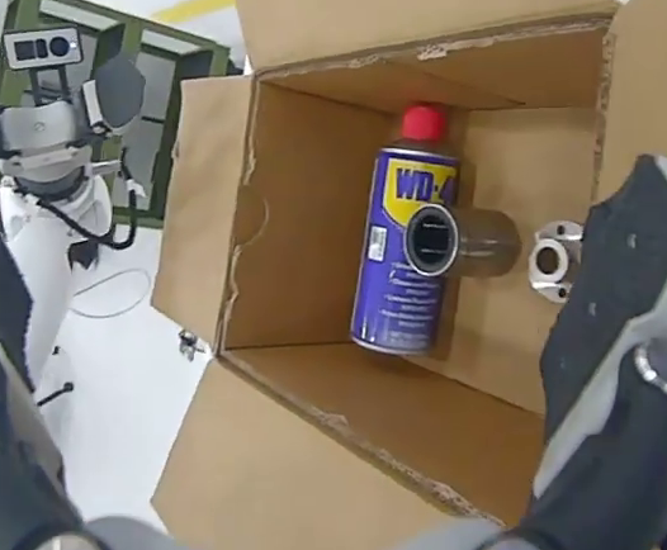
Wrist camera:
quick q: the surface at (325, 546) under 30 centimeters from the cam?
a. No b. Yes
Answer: a. No
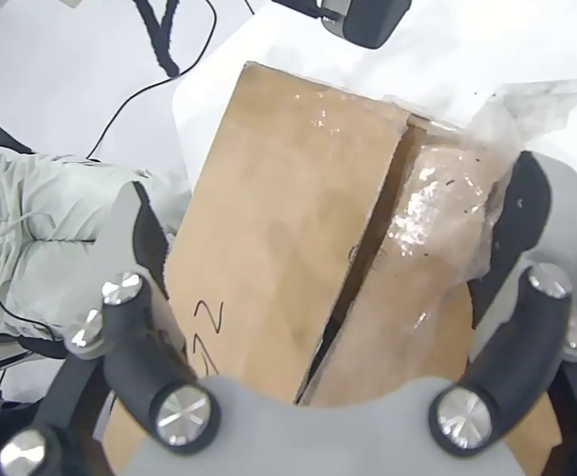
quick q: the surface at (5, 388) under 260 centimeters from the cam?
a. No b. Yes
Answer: b. Yes
